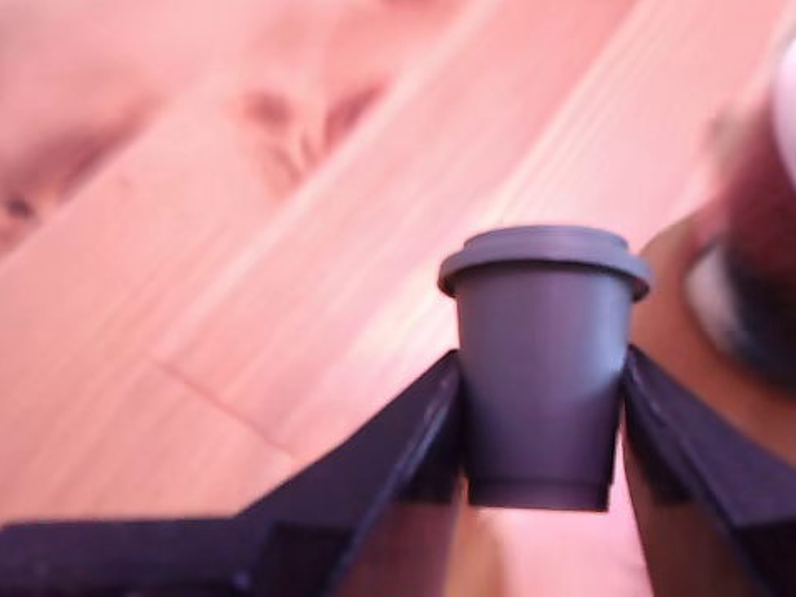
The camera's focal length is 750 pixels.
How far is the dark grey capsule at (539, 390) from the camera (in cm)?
10.6
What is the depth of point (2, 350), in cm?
18.3
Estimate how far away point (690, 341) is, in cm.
20.9
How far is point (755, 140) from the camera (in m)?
0.164
